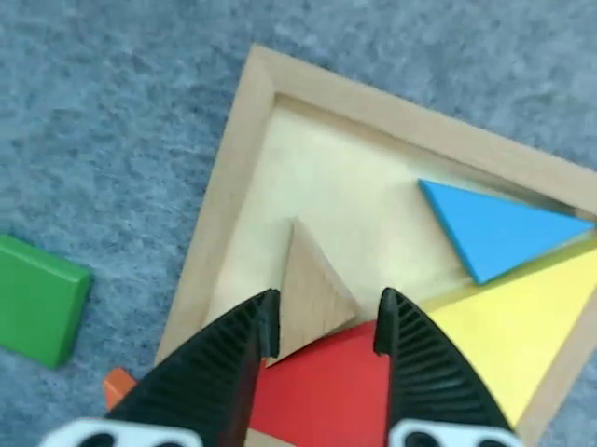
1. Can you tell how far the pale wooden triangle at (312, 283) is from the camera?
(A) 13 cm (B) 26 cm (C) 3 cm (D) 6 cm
A
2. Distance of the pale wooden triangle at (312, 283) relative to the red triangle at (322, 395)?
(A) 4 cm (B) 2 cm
A
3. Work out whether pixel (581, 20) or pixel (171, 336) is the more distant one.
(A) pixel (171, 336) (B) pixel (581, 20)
A
